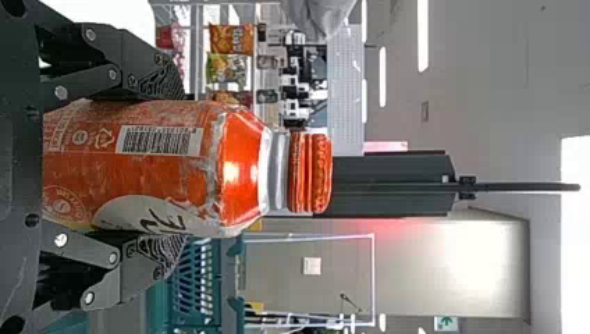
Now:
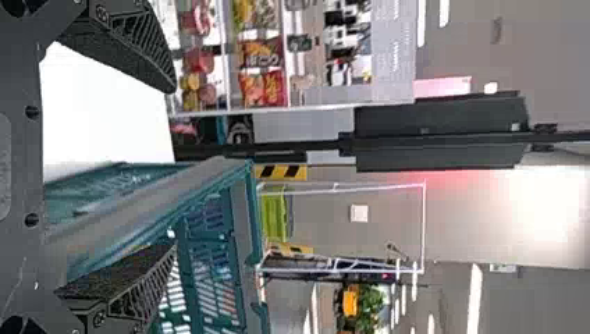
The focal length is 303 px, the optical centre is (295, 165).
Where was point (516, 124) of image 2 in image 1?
[446, 176]
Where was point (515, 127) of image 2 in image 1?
[445, 179]
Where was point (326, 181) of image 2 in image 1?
[280, 232]
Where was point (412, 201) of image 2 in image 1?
[361, 252]
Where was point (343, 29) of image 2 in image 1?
[295, 102]
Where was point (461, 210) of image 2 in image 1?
[406, 262]
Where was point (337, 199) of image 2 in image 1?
[291, 251]
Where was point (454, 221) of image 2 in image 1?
[400, 273]
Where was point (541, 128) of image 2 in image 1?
[464, 180]
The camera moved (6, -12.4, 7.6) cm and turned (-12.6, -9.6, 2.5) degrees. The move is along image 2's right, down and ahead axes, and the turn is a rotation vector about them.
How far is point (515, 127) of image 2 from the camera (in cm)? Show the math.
Same point in image 1: (445, 179)
Lens distortion: small
Without the rotation = (445, 179) rotated by (12.6, 9.6, -2.5) degrees = (517, 101)
Shift in y = 101 - 127 = -26 px
Pixels from centre = 101 - 165 = -64 px
Depth = (focal length * move down - pixels from centre * move ahead) / shift = (303 * (-12.4) - (-64) * 7.6) / (-26) = (-3757.2 - (-486.4)) / (-26) = -3270.8 / (-26) = 125.8 cm
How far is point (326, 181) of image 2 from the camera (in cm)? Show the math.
Same point in image 1: (280, 232)
Lens distortion: small
Without the rotation = (280, 232) rotated by (12.6, 9.6, -2.5) degrees = (332, 164)
Shift in y = 164 - 181 = -17 px
Pixels from centre = 164 - 165 = -1 px
Depth = (focal length * move down - pixels from centre * move ahead) / shift = (303 * (-12.4) - (-1) * 7.6) / (-17) = (-3757.2 - (-7.6)) / (-17) = -3749.6 / (-17) = 220.6 cm
